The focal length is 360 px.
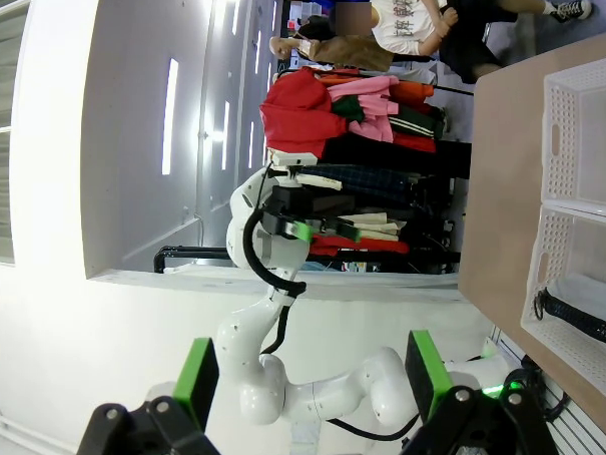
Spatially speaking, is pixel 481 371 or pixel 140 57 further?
pixel 140 57

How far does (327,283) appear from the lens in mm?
2101

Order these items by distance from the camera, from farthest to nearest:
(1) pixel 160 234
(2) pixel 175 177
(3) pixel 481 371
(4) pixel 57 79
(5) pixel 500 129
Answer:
(2) pixel 175 177, (1) pixel 160 234, (4) pixel 57 79, (3) pixel 481 371, (5) pixel 500 129

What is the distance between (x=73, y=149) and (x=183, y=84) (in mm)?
1758

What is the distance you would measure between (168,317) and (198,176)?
2369 mm

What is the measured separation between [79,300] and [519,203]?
2181 millimetres

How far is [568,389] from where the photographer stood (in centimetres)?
44.8

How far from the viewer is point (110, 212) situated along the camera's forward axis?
83.86 inches

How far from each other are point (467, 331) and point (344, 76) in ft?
5.256

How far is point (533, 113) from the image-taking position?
24.00 inches

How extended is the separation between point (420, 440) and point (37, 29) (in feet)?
8.511

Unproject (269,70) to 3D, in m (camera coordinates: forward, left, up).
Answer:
(6.251, 0.611, 2.889)

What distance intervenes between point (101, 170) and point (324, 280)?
4.993 feet

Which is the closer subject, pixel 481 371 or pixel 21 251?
pixel 481 371

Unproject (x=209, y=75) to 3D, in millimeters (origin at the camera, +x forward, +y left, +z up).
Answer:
(3885, 1083, 1770)

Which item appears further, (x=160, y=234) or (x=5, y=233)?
(x=160, y=234)

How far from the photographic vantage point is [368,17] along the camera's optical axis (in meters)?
2.058

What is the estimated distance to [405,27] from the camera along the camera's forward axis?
1935mm

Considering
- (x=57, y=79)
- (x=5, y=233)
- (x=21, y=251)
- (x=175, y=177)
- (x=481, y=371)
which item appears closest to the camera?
(x=481, y=371)

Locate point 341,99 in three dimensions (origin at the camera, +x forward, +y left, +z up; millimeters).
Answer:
(1739, -190, 641)

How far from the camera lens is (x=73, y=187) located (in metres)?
1.740

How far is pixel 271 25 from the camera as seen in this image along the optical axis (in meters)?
5.986

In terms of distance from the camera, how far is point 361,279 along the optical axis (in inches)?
85.90
